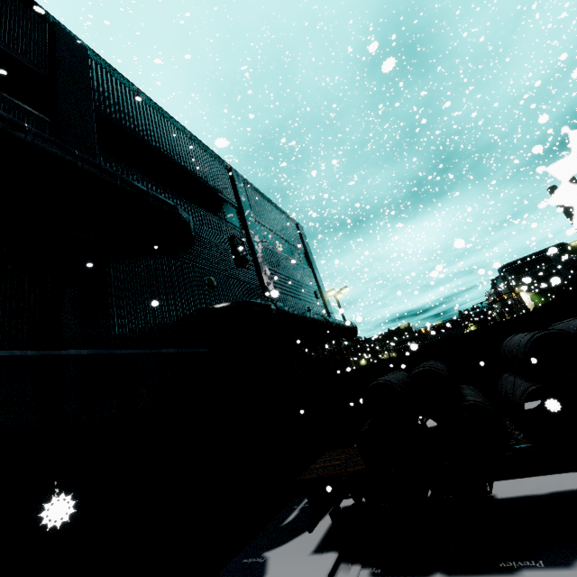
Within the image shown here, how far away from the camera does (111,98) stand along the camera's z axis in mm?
9523

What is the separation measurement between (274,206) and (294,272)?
510cm

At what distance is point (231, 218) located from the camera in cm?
1369

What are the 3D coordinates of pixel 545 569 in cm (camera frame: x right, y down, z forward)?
(377, 411, 422)

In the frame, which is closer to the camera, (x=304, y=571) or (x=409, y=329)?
(x=304, y=571)

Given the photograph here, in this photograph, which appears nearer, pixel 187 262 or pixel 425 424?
pixel 187 262

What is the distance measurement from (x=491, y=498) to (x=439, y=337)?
11919mm

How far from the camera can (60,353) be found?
5043 millimetres

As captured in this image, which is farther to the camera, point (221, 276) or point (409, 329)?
point (409, 329)

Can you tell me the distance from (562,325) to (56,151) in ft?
34.5

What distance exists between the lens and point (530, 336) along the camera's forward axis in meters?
4.85

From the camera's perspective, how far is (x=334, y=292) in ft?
77.9

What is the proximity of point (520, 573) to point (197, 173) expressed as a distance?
14326 mm

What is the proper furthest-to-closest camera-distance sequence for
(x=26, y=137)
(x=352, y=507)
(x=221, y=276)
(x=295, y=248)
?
1. (x=295, y=248)
2. (x=221, y=276)
3. (x=352, y=507)
4. (x=26, y=137)

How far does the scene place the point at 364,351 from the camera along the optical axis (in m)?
39.2

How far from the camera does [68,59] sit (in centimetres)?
824

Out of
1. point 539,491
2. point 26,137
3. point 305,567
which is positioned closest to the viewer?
point 26,137

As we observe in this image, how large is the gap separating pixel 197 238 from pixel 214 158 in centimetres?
622

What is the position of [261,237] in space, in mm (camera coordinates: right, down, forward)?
(-1469, -2813, 15930)

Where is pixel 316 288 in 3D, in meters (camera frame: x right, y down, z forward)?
(2.00, -0.03, 20.34)

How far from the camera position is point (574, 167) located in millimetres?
414

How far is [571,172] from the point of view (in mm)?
417

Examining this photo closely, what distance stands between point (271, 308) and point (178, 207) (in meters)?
4.21
